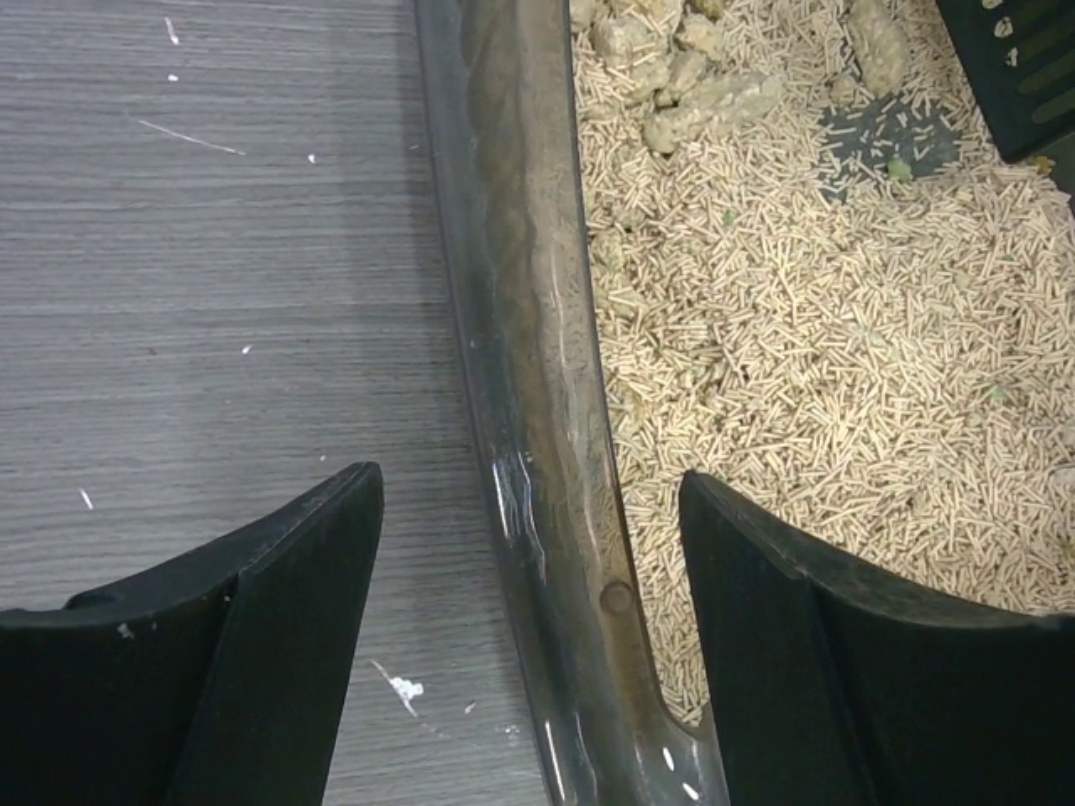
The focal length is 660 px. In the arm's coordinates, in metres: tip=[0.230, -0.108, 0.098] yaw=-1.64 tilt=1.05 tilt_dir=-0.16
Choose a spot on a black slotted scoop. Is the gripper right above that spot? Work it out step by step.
Black slotted scoop: pixel (1013, 42)
Where the gripper would land: (523, 481)
Gap right in the picture: about 0.183 m
Gap up in the picture: about 0.163 m
Picture right, in the arm's axes = (cos(yaw), sin(yaw)) = (cos(-1.64), sin(-1.64)) = (-0.069, -0.998)
Picture up, in the arm's axes = (-sin(yaw), cos(yaw)) = (0.998, -0.069)
Move = gap right * picture right + gap up * picture up = 0.183 * (-0.069, -0.998) + 0.163 * (0.998, -0.069) = (0.150, -0.194) m
Target = tip + move = (0.230, -0.108) + (0.150, -0.194) = (0.380, -0.302) m
Distance to move = sqrt(0.150^2 + (-0.194)^2) = 0.245 m
Lined up (within 0.02 m)? 0.245 >= 0.02, so no
